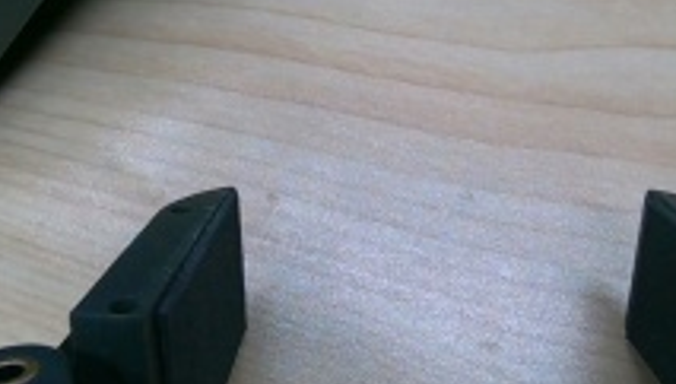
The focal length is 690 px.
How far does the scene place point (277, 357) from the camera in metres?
0.103

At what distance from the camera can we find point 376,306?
0.106 metres

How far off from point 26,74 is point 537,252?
0.099m

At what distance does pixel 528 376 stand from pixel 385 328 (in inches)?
0.88

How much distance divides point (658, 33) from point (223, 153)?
0.285 feet

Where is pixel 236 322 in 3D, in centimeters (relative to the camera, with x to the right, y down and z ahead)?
(-1.4, 1.8, 9.7)

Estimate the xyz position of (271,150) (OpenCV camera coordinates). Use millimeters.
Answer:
(-11, -7, 123)

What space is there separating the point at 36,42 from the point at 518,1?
0.313ft

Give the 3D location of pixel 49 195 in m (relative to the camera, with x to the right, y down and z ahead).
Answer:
(-0.049, 0.001, 0.120)

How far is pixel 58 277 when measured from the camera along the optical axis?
0.367ft

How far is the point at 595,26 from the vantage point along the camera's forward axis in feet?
0.440

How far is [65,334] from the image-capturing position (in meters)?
0.106

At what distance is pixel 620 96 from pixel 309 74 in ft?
0.190

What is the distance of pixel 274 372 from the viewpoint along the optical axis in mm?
102

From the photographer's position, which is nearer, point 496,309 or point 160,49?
point 496,309

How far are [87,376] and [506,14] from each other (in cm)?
10.6

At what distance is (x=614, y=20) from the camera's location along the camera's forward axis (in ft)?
0.441

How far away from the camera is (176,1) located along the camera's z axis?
0.469 ft

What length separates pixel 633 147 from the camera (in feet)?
0.389

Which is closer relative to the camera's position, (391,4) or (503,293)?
(503,293)

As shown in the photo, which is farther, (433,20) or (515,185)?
(433,20)
